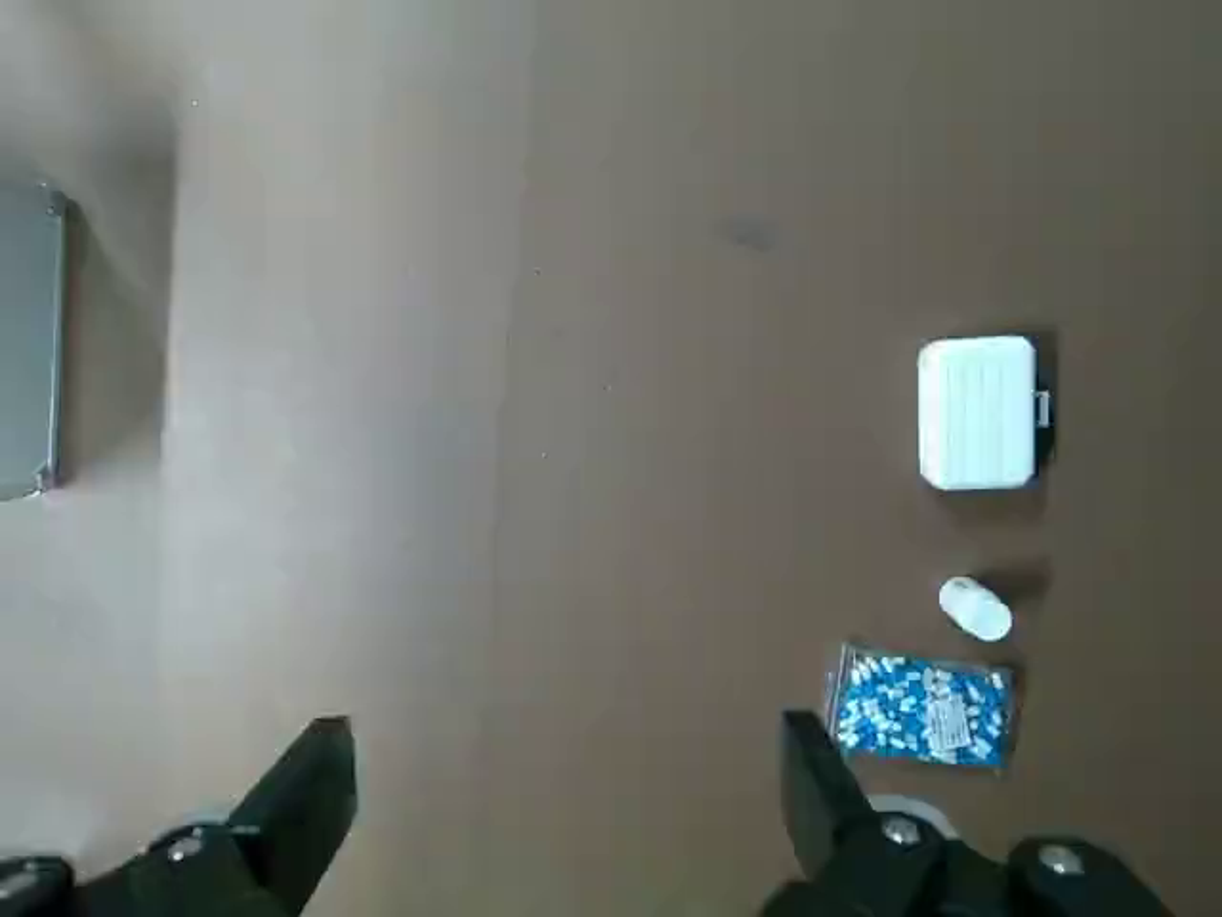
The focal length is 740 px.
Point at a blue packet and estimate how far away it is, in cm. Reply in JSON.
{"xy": [913, 707], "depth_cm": 57.4}
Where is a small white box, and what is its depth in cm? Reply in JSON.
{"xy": [982, 409], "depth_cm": 51.7}
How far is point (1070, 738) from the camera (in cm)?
57.6
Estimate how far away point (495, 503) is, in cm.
59.0
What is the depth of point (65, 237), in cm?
59.0
